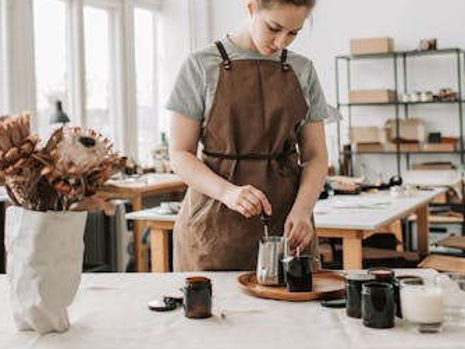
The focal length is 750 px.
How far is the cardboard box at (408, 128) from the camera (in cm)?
656.6
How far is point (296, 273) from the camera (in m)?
1.689
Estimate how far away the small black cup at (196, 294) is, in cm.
153.1
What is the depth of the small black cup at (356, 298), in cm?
150.6
